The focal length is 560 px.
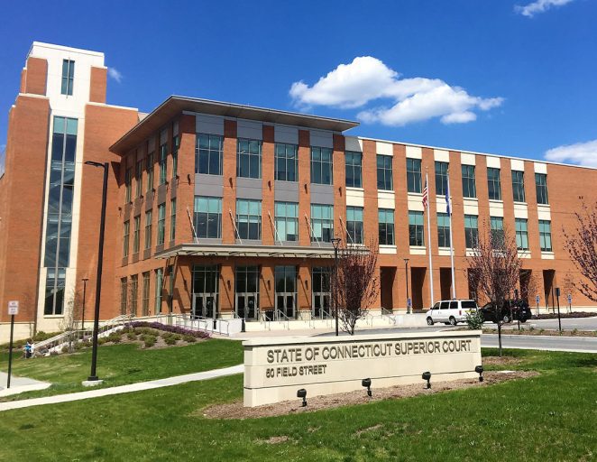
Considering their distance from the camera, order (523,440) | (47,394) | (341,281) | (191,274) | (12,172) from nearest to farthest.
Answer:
1. (523,440)
2. (47,394)
3. (341,281)
4. (191,274)
5. (12,172)

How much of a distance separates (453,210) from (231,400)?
4966cm

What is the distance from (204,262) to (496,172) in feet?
118

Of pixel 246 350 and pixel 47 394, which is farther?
pixel 47 394

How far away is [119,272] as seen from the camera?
6147 centimetres

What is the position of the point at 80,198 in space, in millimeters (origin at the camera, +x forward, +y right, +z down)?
(60000, -23321, -3525)

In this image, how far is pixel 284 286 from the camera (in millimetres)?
49938

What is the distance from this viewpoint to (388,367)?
46.2ft

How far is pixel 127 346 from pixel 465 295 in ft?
118

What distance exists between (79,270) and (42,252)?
407 centimetres

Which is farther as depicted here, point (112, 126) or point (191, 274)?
point (112, 126)

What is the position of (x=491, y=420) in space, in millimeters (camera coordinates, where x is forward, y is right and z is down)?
(9125, 3150, 3077)

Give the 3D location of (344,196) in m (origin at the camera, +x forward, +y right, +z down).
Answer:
(54.53, 4.43, -3.38)

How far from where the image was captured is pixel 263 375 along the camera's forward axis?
500 inches

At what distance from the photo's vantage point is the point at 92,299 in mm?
59906

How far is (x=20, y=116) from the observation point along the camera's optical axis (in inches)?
2275

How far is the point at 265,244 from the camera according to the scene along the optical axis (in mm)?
48875

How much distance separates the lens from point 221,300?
4678 centimetres

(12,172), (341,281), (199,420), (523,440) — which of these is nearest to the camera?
(523,440)

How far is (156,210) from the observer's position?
53000 mm

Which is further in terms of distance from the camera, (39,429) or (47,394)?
(47,394)

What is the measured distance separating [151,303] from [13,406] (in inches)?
1406

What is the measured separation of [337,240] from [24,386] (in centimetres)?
1628
